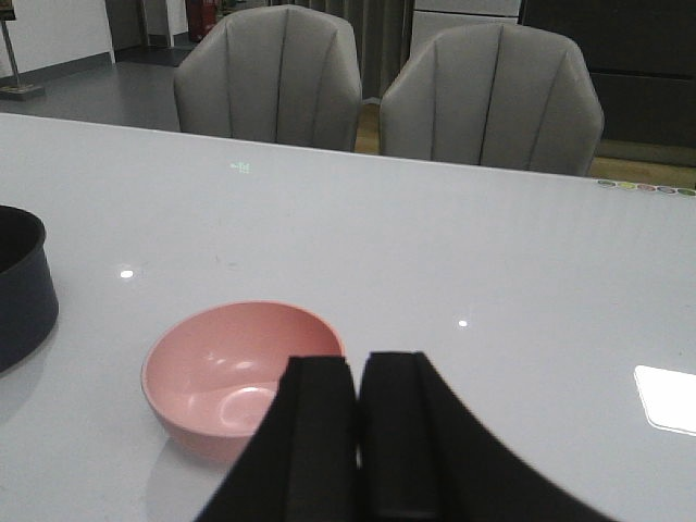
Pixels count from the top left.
> Estimate the camera's range to point x=653, y=426. Use inches.
15.8 inches
> Is the pink bowl at pixel x=241, y=375 or point x=484, y=169 the nearer one?
the pink bowl at pixel x=241, y=375
> Tell me the distance from the camera to the pot at pixel x=24, y=286. Use inches.
16.2 inches
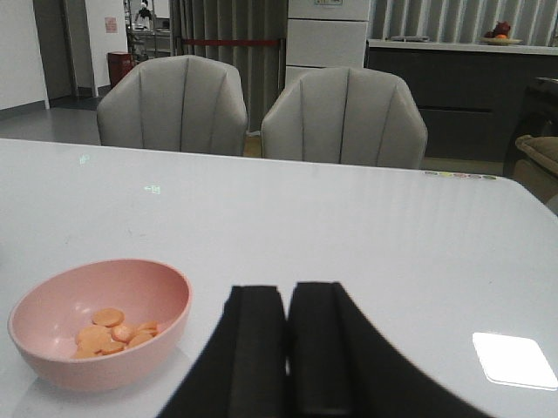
> Estimate the camera's range to the ham at pixel x=109, y=331. Use inches.
14.8 inches
> Is point x=336, y=380 or point x=14, y=369 the nearer one?
point x=336, y=380
> Tell me the distance from the camera to point x=404, y=220. Use inches.
25.7 inches
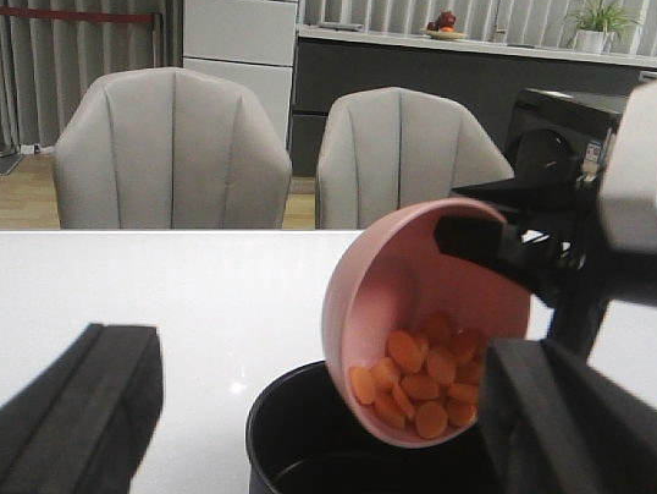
> Estimate the camera's range to the carrot slices at pixel x=420, y=383. Use inches.
13.4 inches
> Is point x=274, y=212 or the pot at pixel x=299, y=456 the nearer one?
the pot at pixel x=299, y=456
> Tell me the distance from the camera to point x=525, y=98. Use inches.
93.4 inches
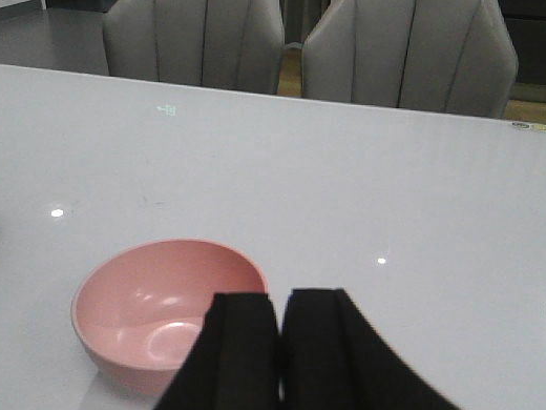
> Estimate the camera's range to the pink bowl at pixel x=145, y=300. Use inches.
16.3 inches
> Is point x=99, y=277 or point x=229, y=336 the nearer one?
point x=229, y=336
> Tell me the distance from the camera to point x=447, y=24. Use inches.
47.0 inches
